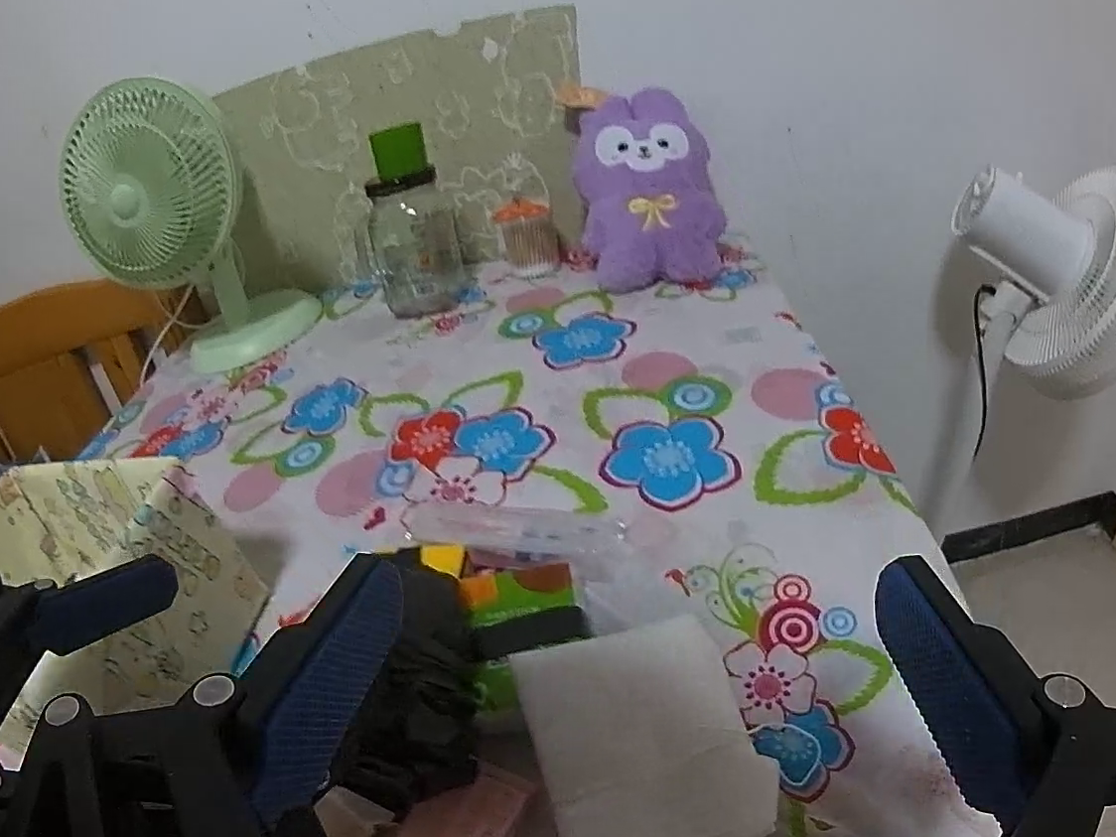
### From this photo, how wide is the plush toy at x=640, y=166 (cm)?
12.3 centimeters

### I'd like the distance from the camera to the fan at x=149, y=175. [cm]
38.7 centimeters

